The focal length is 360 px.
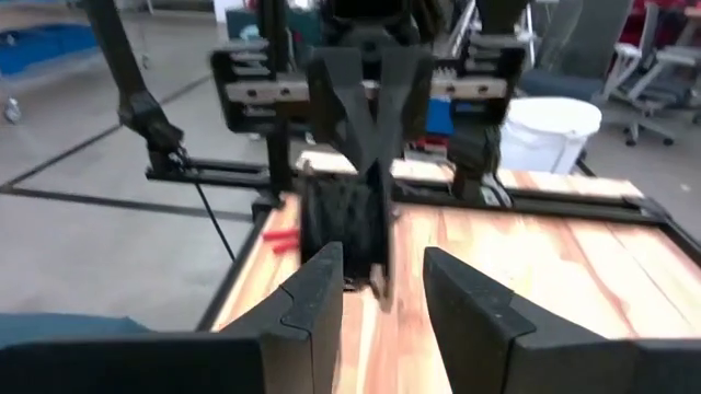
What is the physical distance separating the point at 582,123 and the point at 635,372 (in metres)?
1.911

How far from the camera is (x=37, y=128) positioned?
269.7 cm

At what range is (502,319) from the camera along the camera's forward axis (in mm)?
64

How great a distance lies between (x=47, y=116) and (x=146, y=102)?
10.336 ft

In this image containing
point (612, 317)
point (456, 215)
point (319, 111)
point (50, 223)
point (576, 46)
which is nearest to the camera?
point (319, 111)

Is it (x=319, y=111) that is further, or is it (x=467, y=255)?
(x=467, y=255)

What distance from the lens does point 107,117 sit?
2933 millimetres

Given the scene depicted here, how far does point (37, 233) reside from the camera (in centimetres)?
170.2

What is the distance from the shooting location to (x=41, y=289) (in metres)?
1.422

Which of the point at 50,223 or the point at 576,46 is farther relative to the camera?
the point at 576,46

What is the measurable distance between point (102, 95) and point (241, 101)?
3.996 m

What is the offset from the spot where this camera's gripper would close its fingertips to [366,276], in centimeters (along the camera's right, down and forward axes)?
(-0.5, 1.2, 3.1)

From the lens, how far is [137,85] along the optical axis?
2.070 ft

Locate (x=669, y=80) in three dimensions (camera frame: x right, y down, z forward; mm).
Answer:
(2681, -1002, 2966)

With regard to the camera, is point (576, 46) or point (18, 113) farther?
point (18, 113)

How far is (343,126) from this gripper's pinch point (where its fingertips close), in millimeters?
85

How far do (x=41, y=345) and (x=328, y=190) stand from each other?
0.374ft

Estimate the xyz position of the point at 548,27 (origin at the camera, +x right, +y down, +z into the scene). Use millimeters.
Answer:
(1526, -1333, 2735)

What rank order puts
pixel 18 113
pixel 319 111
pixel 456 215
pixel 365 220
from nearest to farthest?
pixel 365 220 → pixel 319 111 → pixel 456 215 → pixel 18 113

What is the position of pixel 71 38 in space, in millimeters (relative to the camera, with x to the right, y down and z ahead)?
(-2851, -1629, 3567)

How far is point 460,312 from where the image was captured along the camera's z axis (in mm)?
78

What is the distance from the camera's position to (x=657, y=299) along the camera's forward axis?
1.664 ft

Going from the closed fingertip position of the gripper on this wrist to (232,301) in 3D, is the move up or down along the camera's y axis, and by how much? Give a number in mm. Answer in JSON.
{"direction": "down", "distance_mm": 118}

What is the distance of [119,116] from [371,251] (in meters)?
0.702

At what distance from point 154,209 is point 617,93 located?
361.7 centimetres

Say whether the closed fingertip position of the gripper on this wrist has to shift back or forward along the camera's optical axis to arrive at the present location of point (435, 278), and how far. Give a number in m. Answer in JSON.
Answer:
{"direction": "back", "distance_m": 0.017}

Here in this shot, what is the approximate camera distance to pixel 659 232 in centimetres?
64.5
